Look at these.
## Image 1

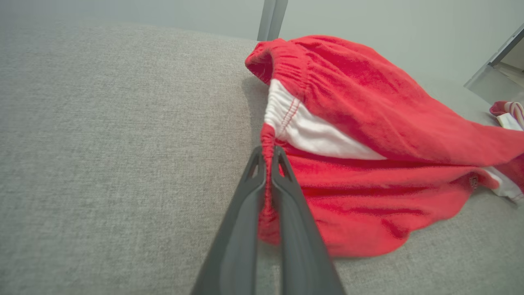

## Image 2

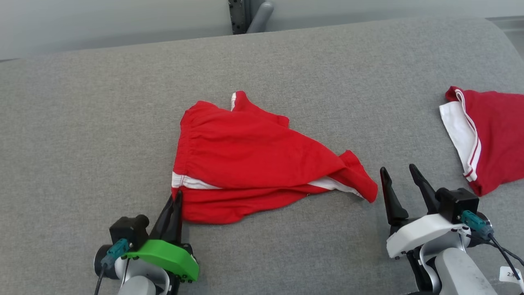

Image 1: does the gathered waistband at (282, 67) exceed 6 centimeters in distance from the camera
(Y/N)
Y.
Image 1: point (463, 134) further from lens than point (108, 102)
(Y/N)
Y.
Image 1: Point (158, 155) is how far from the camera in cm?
13.4
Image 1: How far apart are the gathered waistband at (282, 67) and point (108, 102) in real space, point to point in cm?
14.0
